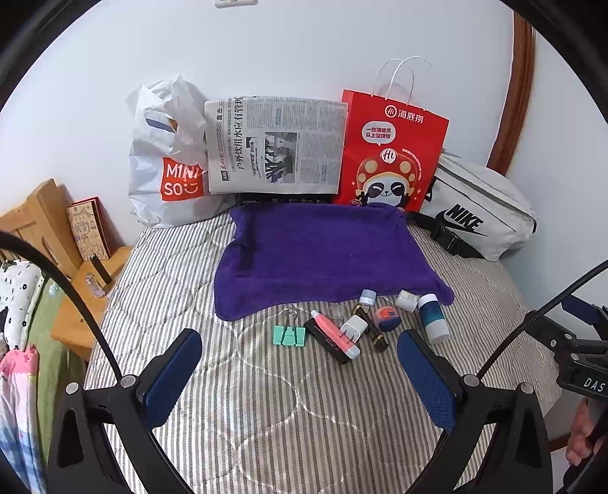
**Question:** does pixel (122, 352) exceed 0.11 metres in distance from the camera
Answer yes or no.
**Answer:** Yes.

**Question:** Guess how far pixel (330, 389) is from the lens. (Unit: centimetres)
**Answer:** 26 centimetres.

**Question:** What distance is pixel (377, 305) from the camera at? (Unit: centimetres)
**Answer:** 35 centimetres.

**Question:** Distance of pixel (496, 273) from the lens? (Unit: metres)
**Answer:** 0.43 metres.

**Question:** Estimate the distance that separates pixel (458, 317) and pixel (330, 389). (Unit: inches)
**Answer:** 10 inches.

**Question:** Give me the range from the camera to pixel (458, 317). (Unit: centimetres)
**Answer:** 34 centimetres.

